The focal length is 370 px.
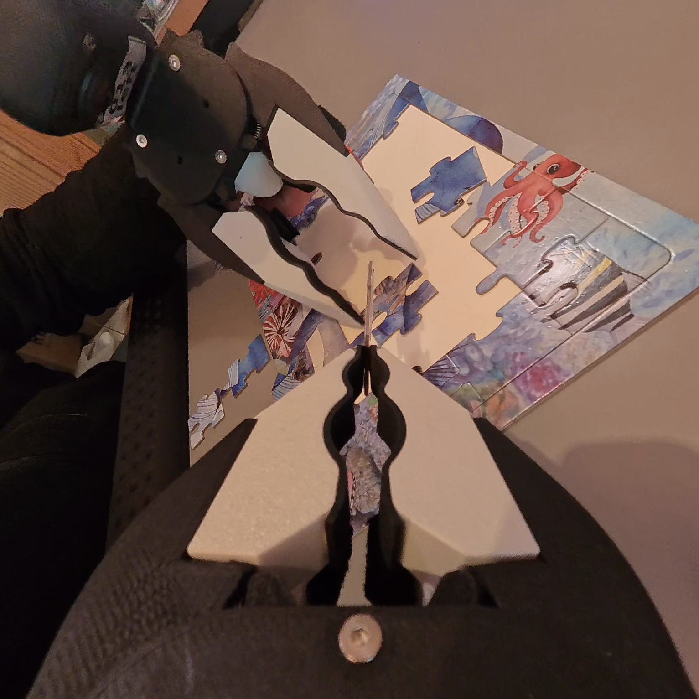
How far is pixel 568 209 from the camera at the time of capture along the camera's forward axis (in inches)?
7.22

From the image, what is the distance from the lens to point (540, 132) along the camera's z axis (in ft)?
0.703

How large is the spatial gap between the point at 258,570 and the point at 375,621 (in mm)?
22

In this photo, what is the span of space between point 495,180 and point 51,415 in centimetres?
41.8

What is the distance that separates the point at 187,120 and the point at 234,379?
18.3 cm

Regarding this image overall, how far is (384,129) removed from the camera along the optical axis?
317 millimetres

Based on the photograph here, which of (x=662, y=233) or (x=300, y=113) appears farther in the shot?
(x=300, y=113)

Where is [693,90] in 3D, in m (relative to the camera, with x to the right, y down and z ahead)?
(0.153, -0.114, 0.169)

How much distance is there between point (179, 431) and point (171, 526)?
11.53 inches

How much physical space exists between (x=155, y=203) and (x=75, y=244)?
0.103 m

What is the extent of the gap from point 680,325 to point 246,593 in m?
0.169

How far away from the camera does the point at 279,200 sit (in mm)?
260

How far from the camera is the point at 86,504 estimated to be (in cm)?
33.0

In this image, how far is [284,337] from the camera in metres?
0.294

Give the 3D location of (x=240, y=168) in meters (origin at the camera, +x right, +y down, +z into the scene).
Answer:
(-0.061, -0.100, 0.222)

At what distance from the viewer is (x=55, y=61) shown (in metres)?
0.133

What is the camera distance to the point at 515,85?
0.240 meters

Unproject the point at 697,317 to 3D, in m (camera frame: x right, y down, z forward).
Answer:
(0.129, -0.011, 0.132)

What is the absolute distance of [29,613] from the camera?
285 mm
